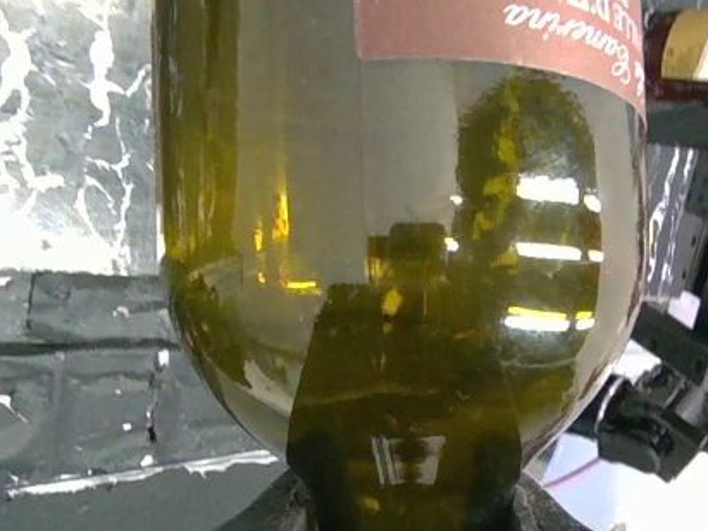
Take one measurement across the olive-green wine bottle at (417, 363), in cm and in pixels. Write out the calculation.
Actual size ≈ 6.0 cm
Endpoints: (198, 365), (612, 362)
Size in pixels = √((612 - 198)² + (365 - 362)²) = 414 px
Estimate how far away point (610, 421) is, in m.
0.606
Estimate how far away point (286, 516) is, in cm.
10.3
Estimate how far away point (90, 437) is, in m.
0.350
